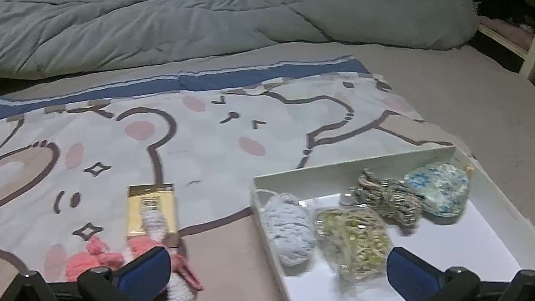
Q1. width of the pale grey knitted pouch near 290,233 more than 3 cm?
A1. yes

Q2. Keeping the pink crocheted toy near 92,259 where it is, which way must the pale grey knitted pouch near 290,233 be moved to reach it, right or left?
A2. left

